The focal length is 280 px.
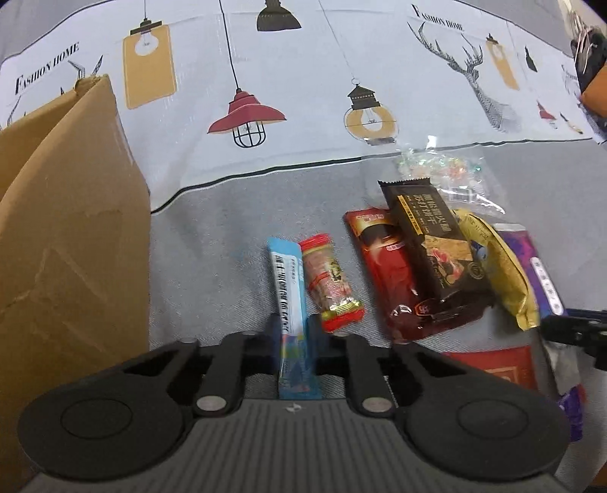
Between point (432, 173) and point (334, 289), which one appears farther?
point (432, 173)

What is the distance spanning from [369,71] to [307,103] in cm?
10.4

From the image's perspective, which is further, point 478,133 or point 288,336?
point 478,133

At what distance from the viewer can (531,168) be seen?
0.275 m

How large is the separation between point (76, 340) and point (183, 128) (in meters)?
0.234

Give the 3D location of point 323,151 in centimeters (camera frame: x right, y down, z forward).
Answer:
(2.6, -9.9, 26.8)

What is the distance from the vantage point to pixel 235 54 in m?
0.264

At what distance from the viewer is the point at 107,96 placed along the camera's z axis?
0.149 meters

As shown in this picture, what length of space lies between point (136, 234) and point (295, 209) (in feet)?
0.415

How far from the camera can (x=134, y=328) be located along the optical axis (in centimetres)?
14.8

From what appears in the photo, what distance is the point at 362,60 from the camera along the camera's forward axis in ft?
0.962

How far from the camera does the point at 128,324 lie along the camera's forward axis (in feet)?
0.468

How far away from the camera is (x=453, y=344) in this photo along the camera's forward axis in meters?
0.152

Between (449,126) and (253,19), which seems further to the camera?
(449,126)

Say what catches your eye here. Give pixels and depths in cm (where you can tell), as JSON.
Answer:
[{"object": "purple wrapper", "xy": [571, 406]}, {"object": "brown cardboard box", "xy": [65, 235], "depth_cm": 9.5}, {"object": "blue bar", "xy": [290, 303], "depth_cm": 15.1}, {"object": "small red candy pack", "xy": [330, 283], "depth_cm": 17.9}, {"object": "orange cushion", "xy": [596, 95]}, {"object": "dark chocolate bar", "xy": [433, 243], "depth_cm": 17.4}]

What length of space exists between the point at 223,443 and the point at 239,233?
17.8cm

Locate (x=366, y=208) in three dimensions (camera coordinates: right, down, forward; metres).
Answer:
(0.057, -0.036, 0.226)

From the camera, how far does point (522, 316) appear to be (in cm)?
13.4
